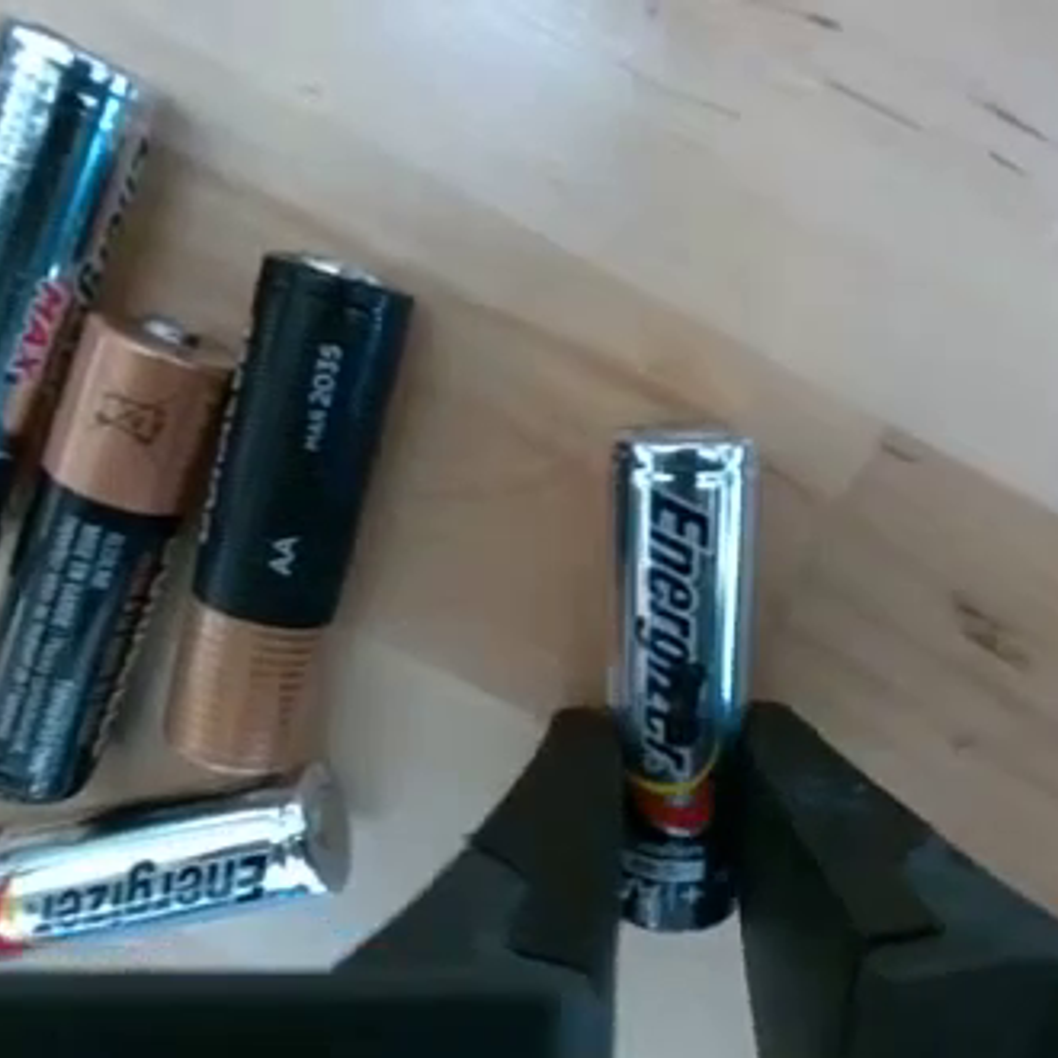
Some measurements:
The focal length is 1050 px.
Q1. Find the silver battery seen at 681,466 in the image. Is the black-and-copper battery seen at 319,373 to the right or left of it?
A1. left

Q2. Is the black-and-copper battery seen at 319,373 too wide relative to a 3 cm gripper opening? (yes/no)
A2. No

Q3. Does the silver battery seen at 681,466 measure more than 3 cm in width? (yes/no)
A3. No

